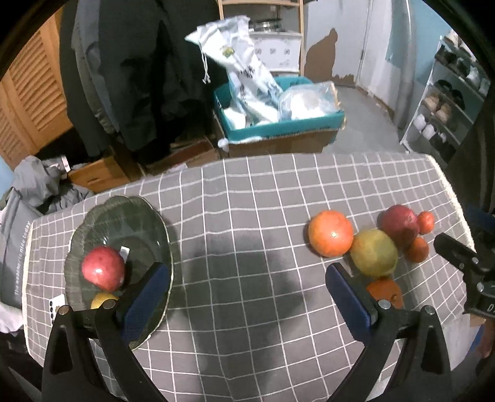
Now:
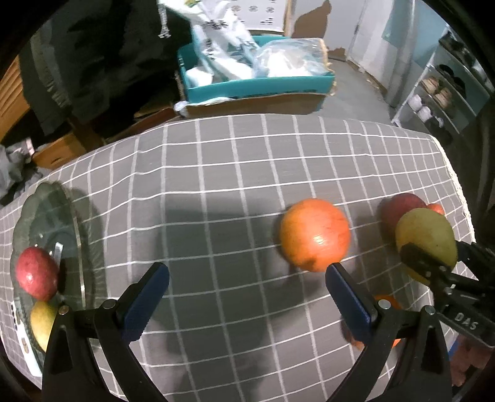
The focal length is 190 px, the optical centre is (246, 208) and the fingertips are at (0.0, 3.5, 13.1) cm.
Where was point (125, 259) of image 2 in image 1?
[202, 254]
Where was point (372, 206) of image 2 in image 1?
[373, 217]
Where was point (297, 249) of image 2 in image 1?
[319, 245]
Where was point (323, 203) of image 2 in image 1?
[336, 214]
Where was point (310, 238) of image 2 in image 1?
[328, 235]
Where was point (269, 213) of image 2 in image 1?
[300, 223]
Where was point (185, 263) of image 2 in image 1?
[247, 255]
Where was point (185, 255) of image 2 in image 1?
[248, 249]
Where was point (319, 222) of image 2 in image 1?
[333, 225]
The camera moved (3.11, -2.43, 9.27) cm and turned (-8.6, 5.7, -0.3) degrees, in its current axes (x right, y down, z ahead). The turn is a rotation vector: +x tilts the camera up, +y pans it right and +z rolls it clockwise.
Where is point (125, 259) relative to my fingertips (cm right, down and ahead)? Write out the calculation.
Same point in image 1: (202, 254)
Lens distortion: too large to triangulate
Estimated depth ≈ 14.8 cm
Right of the camera ≈ -11.3 cm
Down from the camera ≈ 4.8 cm
Offset = (right, down, depth) - fingertips = (-11.3, 4.8, 14.8) - (0.0, 3.5, 13.1) = (-11.3, 1.3, 1.7) cm
Would closing now pinch that exact spot? no
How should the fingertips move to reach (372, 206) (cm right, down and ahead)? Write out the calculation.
Same point in image 1: (373, 217)
Lens distortion: too large to triangulate
Estimated depth ≈ 21.1 cm
Right of the camera ≈ 16.7 cm
Down from the camera ≈ -0.3 cm
Offset = (right, down, depth) - fingertips = (16.7, -0.3, 21.1) - (0.0, 3.5, 13.1) = (16.7, -3.8, 8.0) cm
Would closing now pinch that exact spot? no
